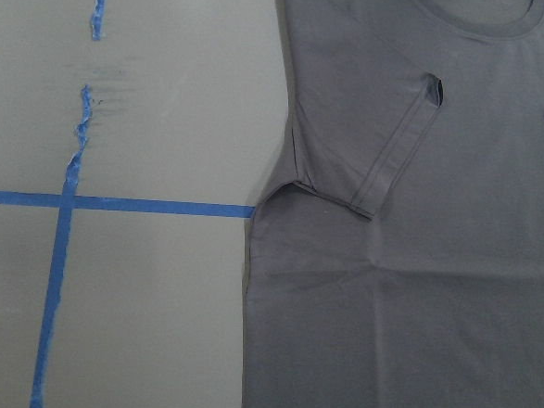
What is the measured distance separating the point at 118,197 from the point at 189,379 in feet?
0.477

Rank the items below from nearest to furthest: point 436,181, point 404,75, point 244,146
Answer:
1. point 244,146
2. point 436,181
3. point 404,75

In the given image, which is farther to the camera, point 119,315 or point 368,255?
point 368,255

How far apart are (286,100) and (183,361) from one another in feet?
0.767

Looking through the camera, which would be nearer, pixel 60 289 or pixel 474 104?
pixel 60 289

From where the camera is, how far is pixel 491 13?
476mm

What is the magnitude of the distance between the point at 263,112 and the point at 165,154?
0.308ft

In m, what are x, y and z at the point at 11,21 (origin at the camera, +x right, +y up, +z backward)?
(-0.218, 0.152, -0.359)

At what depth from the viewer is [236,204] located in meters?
0.351

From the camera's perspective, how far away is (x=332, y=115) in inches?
15.45

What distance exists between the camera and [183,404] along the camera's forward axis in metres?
0.299

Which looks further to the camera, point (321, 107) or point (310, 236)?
point (321, 107)

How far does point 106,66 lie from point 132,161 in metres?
0.090

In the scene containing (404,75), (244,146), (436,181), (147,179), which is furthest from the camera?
(404,75)

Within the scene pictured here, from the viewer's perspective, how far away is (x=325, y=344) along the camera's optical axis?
330 mm

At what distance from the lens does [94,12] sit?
37.7cm

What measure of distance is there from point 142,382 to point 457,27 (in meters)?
0.452

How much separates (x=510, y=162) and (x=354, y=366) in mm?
248

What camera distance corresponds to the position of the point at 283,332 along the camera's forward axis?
0.326 m

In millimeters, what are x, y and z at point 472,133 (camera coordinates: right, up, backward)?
(193, 67, -416)

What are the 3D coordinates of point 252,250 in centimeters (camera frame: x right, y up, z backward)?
(-1.5, -3.7, -34.1)

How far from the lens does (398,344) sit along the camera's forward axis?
34.1cm

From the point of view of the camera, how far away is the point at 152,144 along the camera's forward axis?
351 mm
